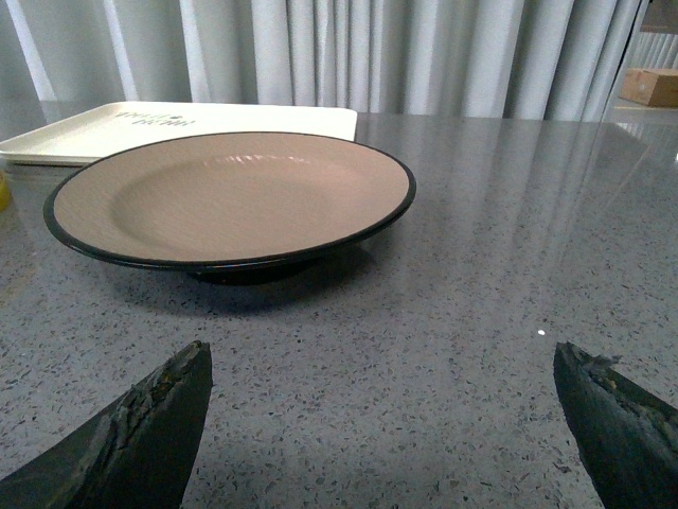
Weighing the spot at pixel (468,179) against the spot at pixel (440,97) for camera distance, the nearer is the spot at pixel (468,179).
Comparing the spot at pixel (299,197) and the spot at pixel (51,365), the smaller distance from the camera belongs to the spot at pixel (51,365).
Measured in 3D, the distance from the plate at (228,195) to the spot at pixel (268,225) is 5.9cm.
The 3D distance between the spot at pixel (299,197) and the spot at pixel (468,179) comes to 20.0cm.
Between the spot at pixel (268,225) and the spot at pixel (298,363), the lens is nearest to the spot at pixel (298,363).
